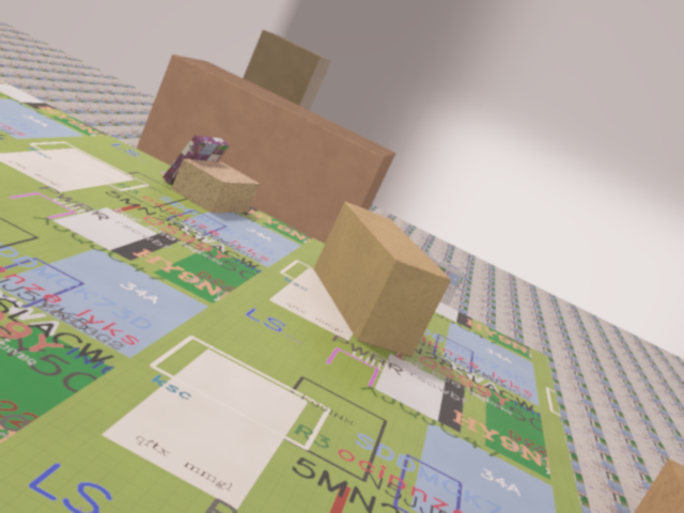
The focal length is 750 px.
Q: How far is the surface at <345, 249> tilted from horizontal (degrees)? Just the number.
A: 90
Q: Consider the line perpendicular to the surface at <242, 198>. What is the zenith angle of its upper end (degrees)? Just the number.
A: 90
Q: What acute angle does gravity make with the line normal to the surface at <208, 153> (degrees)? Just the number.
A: 73
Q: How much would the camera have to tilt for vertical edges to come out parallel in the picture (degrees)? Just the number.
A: 14
